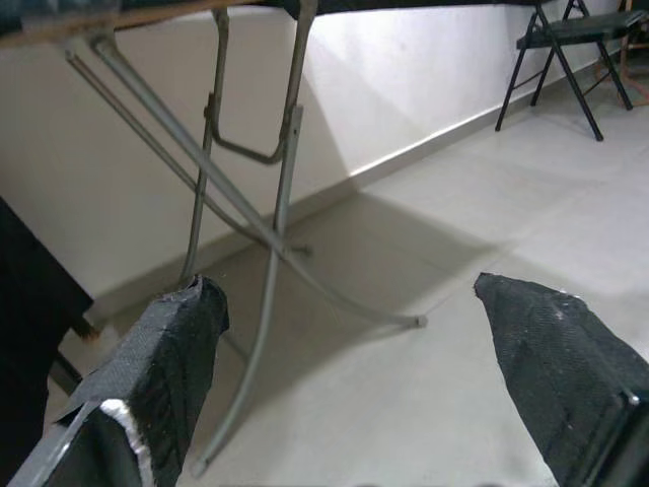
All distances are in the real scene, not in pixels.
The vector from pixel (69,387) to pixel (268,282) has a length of 53.0 centimeters.
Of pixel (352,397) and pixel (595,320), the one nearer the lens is pixel (595,320).
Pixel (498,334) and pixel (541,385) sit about 2.0 centimeters from each other.
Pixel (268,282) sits 78.1 centimeters from the camera.
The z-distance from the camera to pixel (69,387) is 91.3 centimeters.
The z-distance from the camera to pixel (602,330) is 7.3 centimeters.
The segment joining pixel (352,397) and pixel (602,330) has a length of 87.8 centimeters.
